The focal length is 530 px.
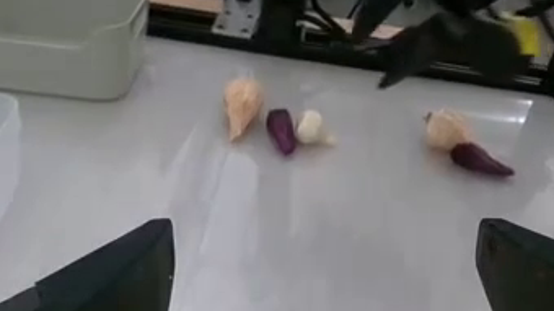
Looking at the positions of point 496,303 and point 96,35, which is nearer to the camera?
point 496,303

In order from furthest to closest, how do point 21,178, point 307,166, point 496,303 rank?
point 307,166 → point 21,178 → point 496,303

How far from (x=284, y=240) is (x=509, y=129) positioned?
12.90 inches

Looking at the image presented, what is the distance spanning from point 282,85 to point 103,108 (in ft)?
0.650

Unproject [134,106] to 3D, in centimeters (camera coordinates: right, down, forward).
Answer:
(-14.2, -4.9, 52.6)

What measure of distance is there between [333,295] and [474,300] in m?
0.102

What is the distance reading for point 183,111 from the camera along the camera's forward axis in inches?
20.92

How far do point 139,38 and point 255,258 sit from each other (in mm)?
282

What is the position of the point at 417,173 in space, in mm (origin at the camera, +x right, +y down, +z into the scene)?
(131, 17, 492)

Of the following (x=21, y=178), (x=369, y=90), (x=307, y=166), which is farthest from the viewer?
(x=369, y=90)

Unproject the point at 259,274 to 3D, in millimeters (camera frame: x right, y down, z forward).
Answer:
(-12, 82, 366)

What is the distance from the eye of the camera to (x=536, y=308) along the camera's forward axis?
86 millimetres

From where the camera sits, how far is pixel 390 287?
1.216ft

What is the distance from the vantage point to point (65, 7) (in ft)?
1.947

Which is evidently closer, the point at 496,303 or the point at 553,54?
the point at 496,303

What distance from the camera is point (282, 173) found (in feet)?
1.528

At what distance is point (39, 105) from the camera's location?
0.506m

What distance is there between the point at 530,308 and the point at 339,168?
0.397 metres

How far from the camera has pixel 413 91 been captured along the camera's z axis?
2.069ft

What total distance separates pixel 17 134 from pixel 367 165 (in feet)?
0.970

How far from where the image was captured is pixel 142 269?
8.7 centimetres

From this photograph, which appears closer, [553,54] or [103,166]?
[103,166]

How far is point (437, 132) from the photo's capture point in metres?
0.521
